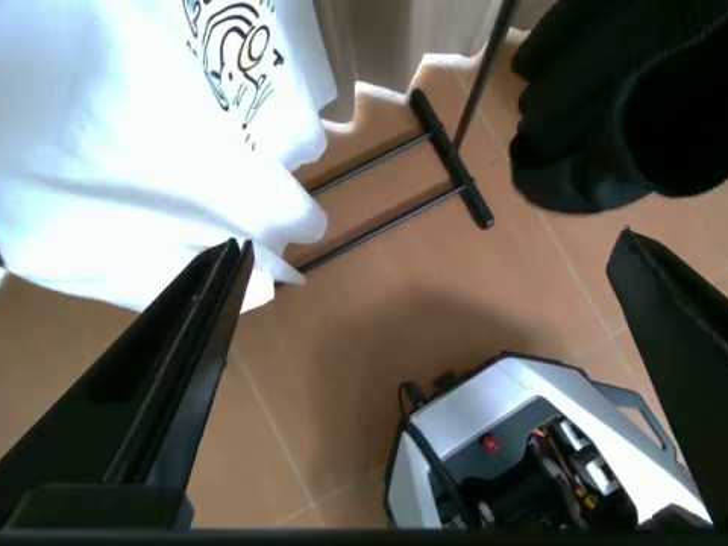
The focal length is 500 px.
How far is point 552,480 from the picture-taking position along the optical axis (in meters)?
0.879

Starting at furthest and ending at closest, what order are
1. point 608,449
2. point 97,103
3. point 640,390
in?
point 640,390, point 608,449, point 97,103

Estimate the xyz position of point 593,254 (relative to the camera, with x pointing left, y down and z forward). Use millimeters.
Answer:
(-569, -48, 1180)

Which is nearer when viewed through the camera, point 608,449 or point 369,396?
point 608,449

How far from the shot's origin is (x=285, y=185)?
2.108 feet

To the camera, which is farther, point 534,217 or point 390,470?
point 534,217

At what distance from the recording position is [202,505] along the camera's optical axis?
3.840 ft

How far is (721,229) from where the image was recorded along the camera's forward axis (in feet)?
3.795

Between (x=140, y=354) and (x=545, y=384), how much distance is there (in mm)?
891

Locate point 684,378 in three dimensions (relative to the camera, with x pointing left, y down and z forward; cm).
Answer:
(-7.4, 2.4, 10.8)

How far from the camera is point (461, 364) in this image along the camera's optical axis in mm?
1165

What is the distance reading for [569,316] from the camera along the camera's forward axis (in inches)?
45.73

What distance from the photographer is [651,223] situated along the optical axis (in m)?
1.174

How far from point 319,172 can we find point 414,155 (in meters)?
0.246

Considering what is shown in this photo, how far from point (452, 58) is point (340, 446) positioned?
1.019 meters

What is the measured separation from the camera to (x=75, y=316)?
1.238m

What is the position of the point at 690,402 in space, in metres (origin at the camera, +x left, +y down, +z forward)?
(-0.074, 0.029, 0.106)

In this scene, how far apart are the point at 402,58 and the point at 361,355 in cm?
68.8

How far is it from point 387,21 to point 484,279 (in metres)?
0.611

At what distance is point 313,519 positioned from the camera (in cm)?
114.5

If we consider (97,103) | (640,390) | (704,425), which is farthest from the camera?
(640,390)

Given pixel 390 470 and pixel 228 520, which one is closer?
pixel 390 470

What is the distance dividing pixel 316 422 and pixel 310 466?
10.0cm
